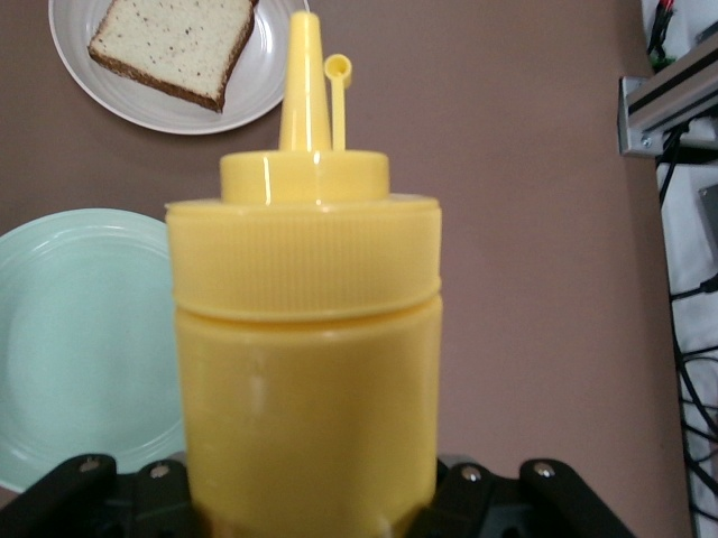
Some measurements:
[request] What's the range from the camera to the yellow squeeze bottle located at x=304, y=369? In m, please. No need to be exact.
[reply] 0.07 metres
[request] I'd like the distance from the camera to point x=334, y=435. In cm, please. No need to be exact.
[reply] 8 centimetres
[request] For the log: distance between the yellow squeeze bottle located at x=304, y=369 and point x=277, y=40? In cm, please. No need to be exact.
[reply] 37 centimetres
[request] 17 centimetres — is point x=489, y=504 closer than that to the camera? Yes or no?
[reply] Yes
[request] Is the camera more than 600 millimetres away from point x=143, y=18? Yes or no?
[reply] No
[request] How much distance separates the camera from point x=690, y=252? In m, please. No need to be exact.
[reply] 0.44 metres
